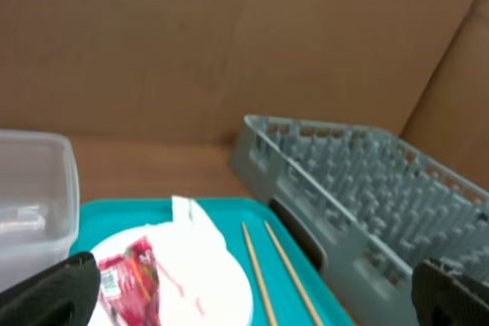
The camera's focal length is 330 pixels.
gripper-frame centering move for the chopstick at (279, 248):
3.3 cm right; 26.9 cm down
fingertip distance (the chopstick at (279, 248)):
40.9 cm
